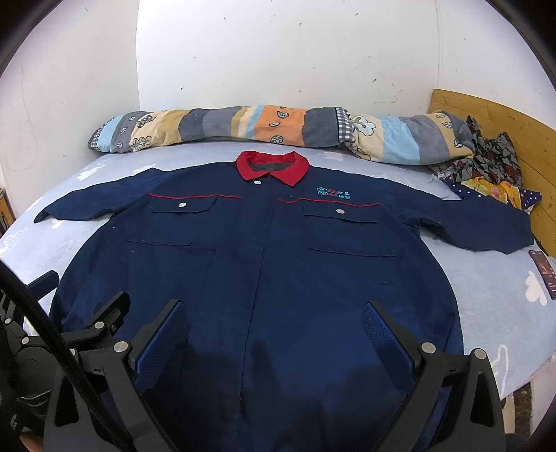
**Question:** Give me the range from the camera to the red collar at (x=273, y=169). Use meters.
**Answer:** About 0.488 m

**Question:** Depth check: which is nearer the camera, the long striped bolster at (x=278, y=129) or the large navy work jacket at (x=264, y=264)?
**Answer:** The large navy work jacket

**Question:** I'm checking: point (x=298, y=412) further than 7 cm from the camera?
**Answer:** Yes

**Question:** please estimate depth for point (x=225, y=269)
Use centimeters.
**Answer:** About 24.2 cm

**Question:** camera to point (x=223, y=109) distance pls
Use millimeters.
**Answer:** About 712 mm

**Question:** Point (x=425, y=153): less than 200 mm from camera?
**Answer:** No

